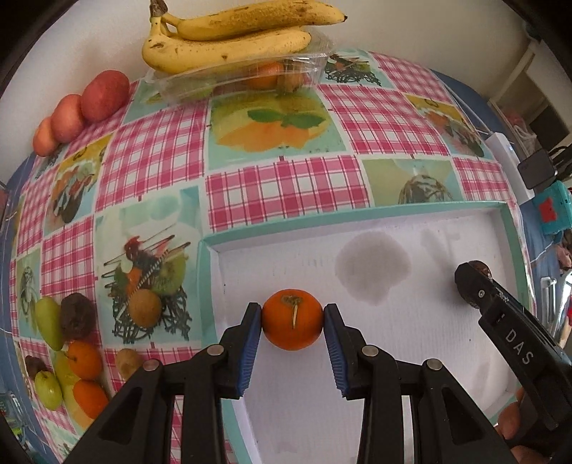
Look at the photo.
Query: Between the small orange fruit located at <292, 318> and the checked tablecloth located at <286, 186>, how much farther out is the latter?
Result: around 5.4cm
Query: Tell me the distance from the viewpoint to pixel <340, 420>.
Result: around 12.2cm
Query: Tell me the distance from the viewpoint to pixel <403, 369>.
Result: around 6.6cm
